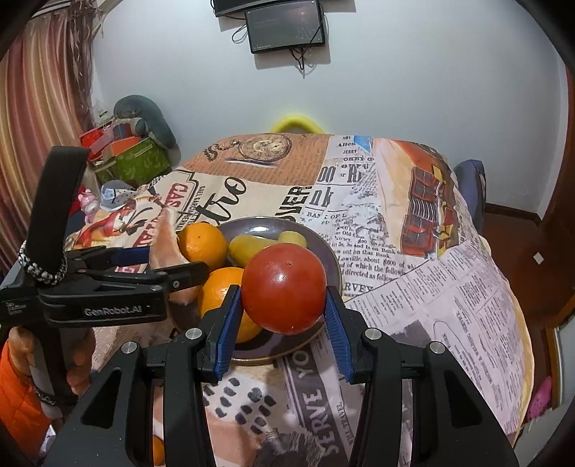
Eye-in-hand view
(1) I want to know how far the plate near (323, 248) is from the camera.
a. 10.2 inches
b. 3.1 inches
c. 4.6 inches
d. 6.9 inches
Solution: a
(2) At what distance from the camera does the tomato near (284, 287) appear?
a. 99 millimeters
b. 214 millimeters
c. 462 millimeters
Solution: a
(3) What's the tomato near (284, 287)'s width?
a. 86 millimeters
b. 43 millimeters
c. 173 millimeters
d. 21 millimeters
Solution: b
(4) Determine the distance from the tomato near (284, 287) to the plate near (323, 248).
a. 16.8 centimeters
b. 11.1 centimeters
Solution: a
